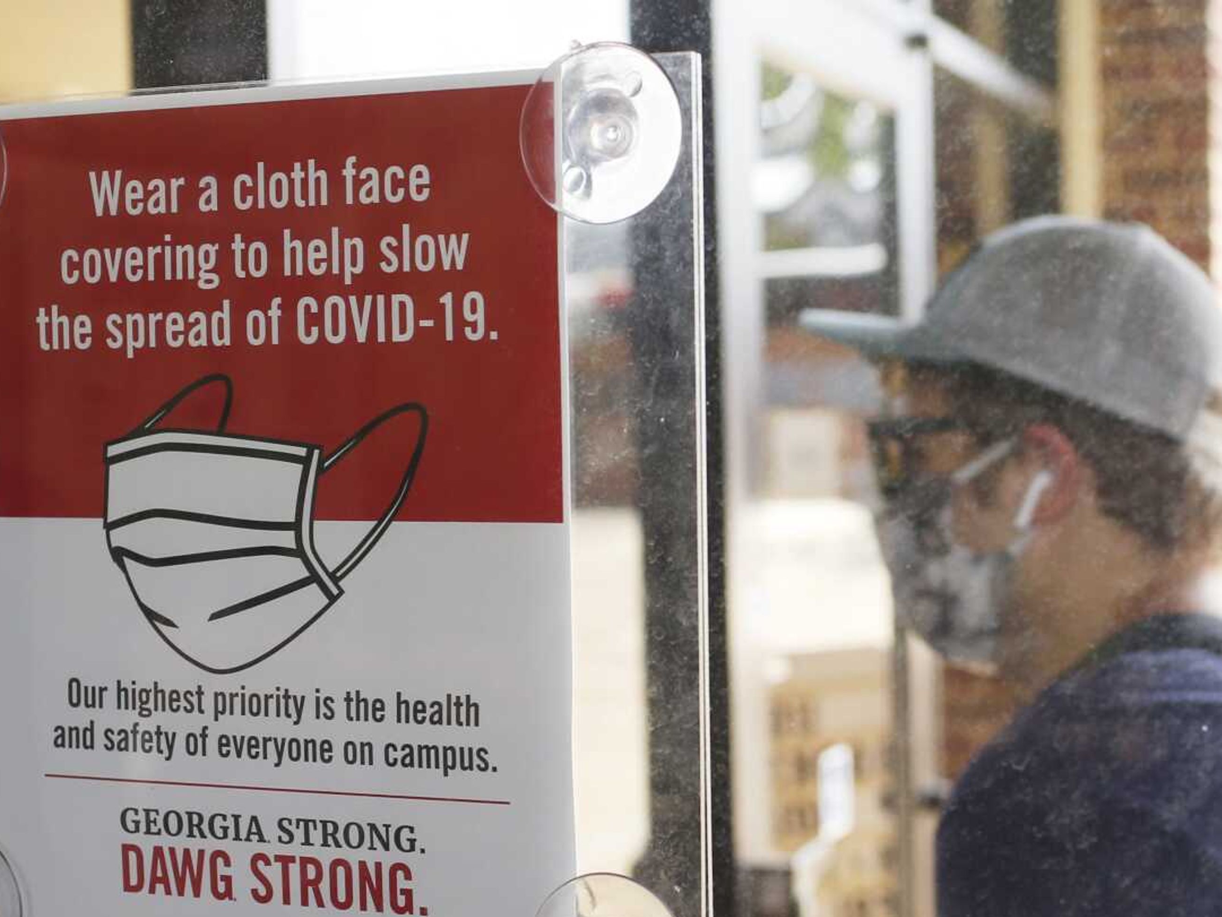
1. Measure the gray baseball cap at (1073,319) to the eyeglasses at (904,448), straight line.
0.13 m
